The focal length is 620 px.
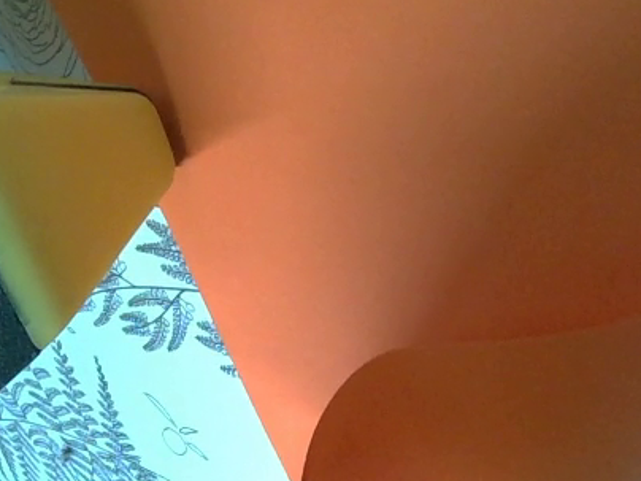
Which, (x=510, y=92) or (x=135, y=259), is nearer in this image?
(x=510, y=92)

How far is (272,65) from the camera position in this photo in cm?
8.8

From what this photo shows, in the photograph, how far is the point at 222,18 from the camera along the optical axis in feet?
0.30

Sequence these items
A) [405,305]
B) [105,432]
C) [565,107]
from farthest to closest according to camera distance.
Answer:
[105,432], [405,305], [565,107]

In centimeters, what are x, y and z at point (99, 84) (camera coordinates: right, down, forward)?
(-3.7, -2.6, 10.2)

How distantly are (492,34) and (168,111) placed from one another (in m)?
0.06

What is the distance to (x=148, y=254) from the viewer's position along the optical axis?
125mm

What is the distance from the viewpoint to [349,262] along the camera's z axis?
3.57 inches

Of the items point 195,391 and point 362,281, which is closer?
point 362,281

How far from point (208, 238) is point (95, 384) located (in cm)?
7.5

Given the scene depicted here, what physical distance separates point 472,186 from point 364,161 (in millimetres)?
15

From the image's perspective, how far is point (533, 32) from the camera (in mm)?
66

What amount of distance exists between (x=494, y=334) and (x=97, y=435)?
0.440 feet

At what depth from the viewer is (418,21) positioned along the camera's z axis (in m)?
0.07

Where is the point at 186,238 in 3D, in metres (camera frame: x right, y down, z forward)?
(-0.025, 0.000, 0.113)

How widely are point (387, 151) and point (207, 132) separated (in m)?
0.03

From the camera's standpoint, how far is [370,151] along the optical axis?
8.3 centimetres

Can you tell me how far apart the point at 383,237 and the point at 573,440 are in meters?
0.04

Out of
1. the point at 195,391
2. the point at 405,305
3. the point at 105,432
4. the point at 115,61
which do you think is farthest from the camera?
the point at 105,432

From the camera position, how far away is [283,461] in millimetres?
120

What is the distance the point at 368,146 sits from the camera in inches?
3.25

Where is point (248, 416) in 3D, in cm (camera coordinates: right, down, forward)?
(-1.5, 3.6, 12.3)

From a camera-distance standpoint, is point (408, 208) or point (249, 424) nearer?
point (408, 208)
